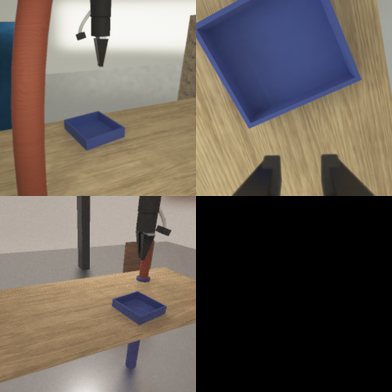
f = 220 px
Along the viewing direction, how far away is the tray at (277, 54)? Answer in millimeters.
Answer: 350 millimeters
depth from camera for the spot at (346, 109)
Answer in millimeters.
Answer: 376 millimeters
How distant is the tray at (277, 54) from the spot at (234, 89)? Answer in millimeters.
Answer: 86 millimeters
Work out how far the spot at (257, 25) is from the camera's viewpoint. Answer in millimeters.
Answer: 339 millimeters
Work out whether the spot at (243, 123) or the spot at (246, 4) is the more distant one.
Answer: the spot at (243, 123)
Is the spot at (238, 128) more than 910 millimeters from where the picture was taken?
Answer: nope
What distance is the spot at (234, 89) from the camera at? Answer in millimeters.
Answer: 341 millimeters
